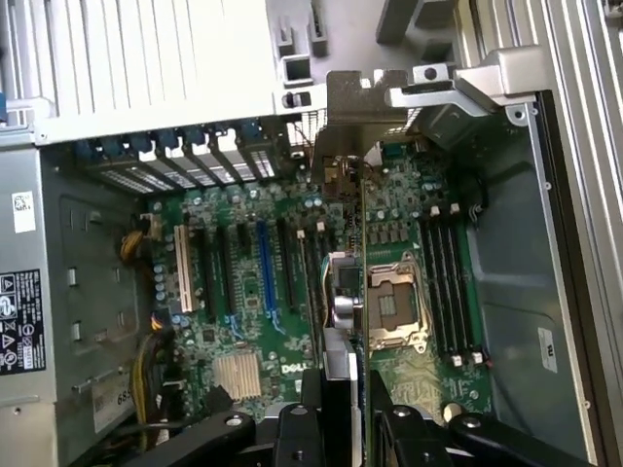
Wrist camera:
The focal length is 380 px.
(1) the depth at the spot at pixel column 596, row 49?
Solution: around 0.426 m
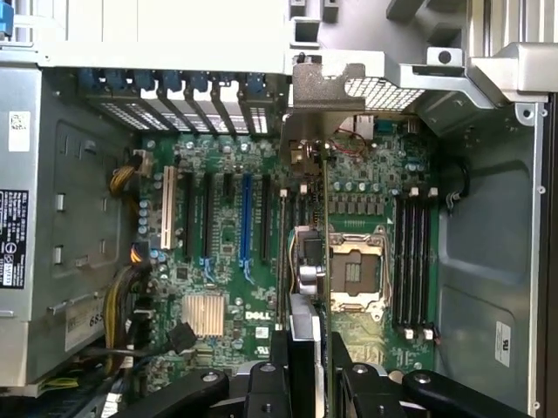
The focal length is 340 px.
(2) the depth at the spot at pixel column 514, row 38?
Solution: around 0.389 m
